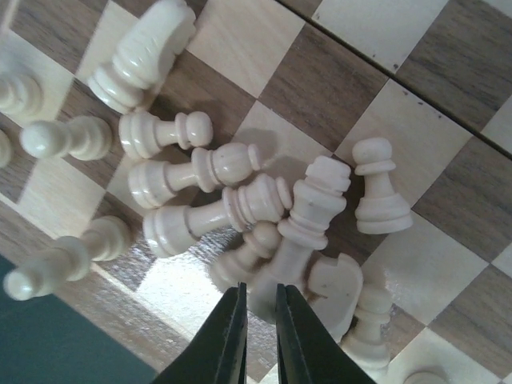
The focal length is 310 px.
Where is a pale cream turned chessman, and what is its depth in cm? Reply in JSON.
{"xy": [62, 263], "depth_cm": 9.1}
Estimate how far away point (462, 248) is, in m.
0.100
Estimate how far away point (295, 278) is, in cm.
9.8
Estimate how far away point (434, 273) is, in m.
0.103
